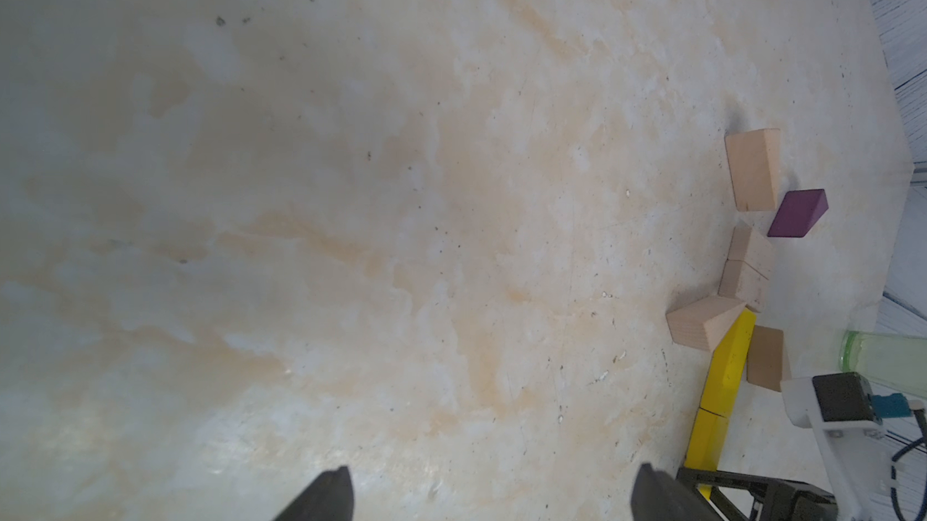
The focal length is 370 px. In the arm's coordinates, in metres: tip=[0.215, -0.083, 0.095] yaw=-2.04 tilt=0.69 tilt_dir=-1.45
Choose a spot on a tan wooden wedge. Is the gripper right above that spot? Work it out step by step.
Tan wooden wedge: at (700, 323)
Going straight down, the gripper lands at: (372, 372)
Offset right in the image: about 0.223 m
Offset up in the image: about -0.005 m (as if seen from straight overhead; perspective puts the point's pixel above the landing spot)
Image right, in the arm's axes = (cos(yaw), sin(yaw)) = (cos(-2.04), sin(-2.04)) = (-0.452, -0.892)
Image up, in the arm's axes = (-sin(yaw), cos(yaw)) = (0.892, -0.452)
Move = offset right * image right + offset up * image up = 0.223 * (-0.452, -0.892) + (-0.005) * (0.892, -0.452) = (-0.105, -0.197) m
New position = tip + move = (0.215, -0.083) + (-0.105, -0.197) = (0.110, -0.280) m
Distance to move = sqrt((-0.105)^2 + (-0.197)^2) = 0.223 m
Lined up (within 0.02 m)? 0.223 >= 0.02, so no
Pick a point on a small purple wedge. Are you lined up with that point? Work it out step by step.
Small purple wedge: at (799, 212)
Going straight down, the gripper lands at: (372, 372)
Offset right in the image: about 0.403 m
Offset up in the image: about 0.071 m
Image right, in the arm's axes = (cos(yaw), sin(yaw)) = (cos(-2.04), sin(-2.04)) = (-0.452, -0.892)
Image up, in the arm's axes = (-sin(yaw), cos(yaw)) = (0.892, -0.452)
Move = offset right * image right + offset up * image up = 0.403 * (-0.452, -0.892) + 0.071 * (0.892, -0.452) = (-0.119, -0.392) m
New position = tip + move = (0.215, -0.083) + (-0.119, -0.392) = (0.096, -0.475) m
Distance to move = sqrt((-0.119)^2 + (-0.392)^2) = 0.410 m
Lined up (within 0.02 m)? 0.410 >= 0.02, so no
